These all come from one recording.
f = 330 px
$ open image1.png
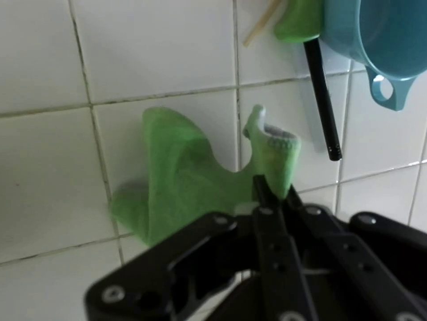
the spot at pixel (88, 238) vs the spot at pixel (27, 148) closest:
the spot at pixel (27, 148)
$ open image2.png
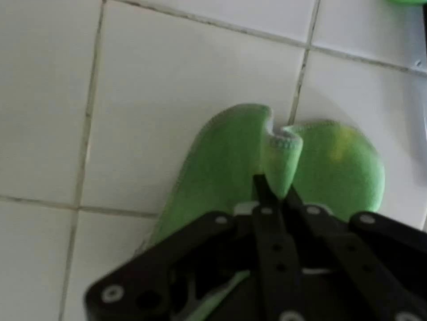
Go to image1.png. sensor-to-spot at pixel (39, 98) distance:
8.5 inches
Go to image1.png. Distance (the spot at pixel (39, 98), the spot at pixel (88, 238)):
4.5 inches
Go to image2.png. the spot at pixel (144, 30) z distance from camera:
6.7 inches
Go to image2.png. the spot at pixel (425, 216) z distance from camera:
8.7 inches
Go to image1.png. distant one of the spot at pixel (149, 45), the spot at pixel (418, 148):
the spot at pixel (418, 148)
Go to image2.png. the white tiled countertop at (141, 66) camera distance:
6.8 inches
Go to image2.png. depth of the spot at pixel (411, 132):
8.2 inches
